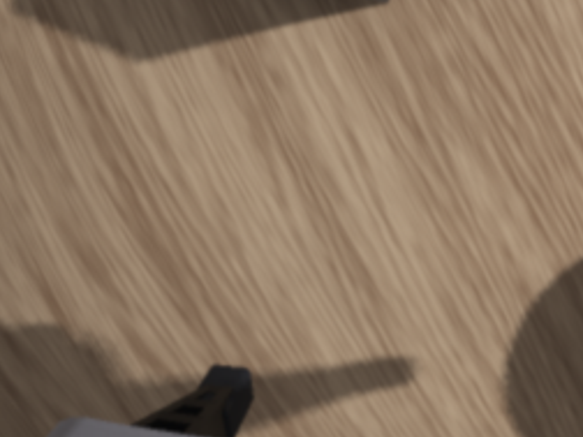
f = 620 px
What distance separates pixel (362, 343) from pixel (47, 112)? [centimetres]
About 12.1 cm.
Pixel (24, 211) to pixel (565, 329), how far? [centimetres]
Looks like 17.7 cm.
Hey, which is nearer the camera, pixel (47, 112) or pixel (403, 132)?
Looks like pixel (403, 132).
Determine whether pixel (308, 239) is located at a distance greater than 43 cm from the camera.
no
